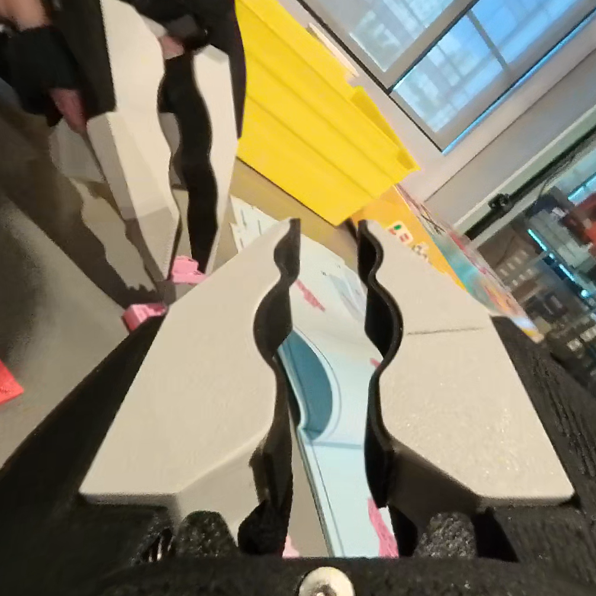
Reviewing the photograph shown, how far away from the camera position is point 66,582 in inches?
2.34

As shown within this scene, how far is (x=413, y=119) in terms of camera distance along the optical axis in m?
3.250

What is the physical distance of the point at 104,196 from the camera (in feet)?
0.815

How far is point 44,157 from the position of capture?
0.235 m

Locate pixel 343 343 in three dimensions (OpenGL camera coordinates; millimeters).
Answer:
(28, -25, -277)

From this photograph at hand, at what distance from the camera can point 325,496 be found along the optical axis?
0.715 feet

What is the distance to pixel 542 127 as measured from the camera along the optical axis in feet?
10.455

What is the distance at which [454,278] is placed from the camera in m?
0.434

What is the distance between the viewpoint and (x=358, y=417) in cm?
23.3

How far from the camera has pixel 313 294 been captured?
0.343 meters
